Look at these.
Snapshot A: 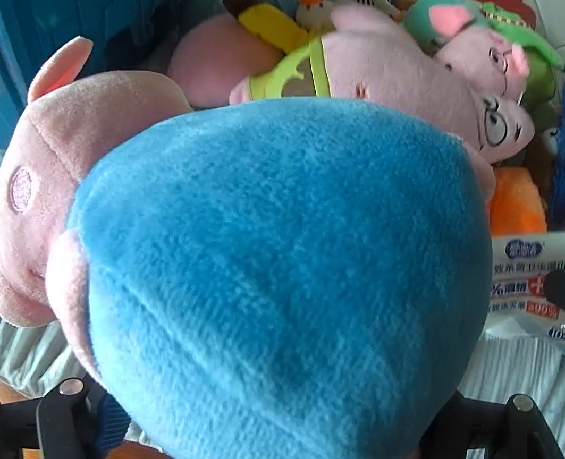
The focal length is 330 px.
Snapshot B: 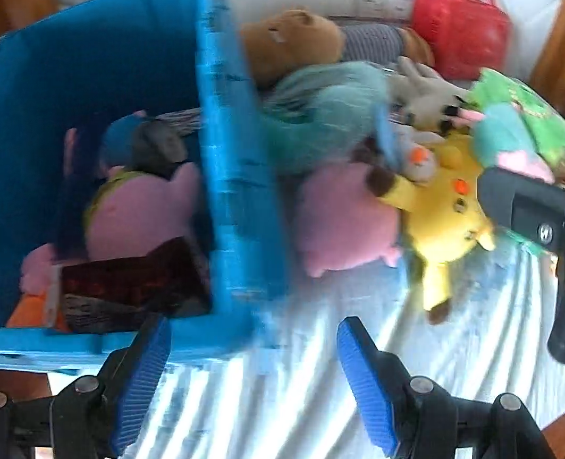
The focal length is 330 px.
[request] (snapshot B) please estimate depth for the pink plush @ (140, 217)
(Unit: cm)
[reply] Its depth is about 38.7 centimeters.
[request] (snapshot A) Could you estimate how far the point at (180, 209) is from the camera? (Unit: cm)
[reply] Around 6.0 centimeters.
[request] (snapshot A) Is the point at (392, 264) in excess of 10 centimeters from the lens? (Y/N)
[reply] N
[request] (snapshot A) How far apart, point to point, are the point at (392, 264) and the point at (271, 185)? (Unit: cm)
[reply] approx 2.7 centimeters
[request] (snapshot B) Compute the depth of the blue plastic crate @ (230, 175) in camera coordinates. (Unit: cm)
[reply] 17.7 centimeters or so.
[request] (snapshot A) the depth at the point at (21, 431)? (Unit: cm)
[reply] Estimated at 6.0 centimeters.
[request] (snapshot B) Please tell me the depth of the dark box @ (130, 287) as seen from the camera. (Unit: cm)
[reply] 33.0 centimeters, roughly.
